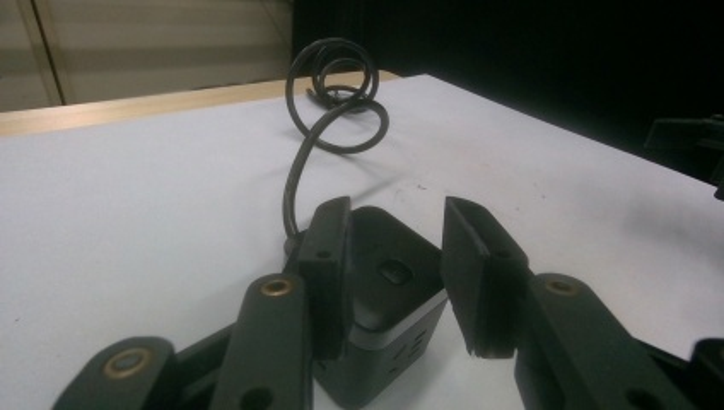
**The spot at pixel (292, 226) vs the cube at pixel (385, 282): is the first one farther from the camera?
a) No
b) Yes**
b

**Could you check which is nearer to the camera, the spot at pixel (395, 339) or the spot at pixel (268, 52)?
a) the spot at pixel (395, 339)
b) the spot at pixel (268, 52)**
a

**Tell me the distance from the viewpoint to the spot at pixel (545, 159).
a) 112 cm
b) 43 cm
c) 69 cm
d) 26 cm**
b

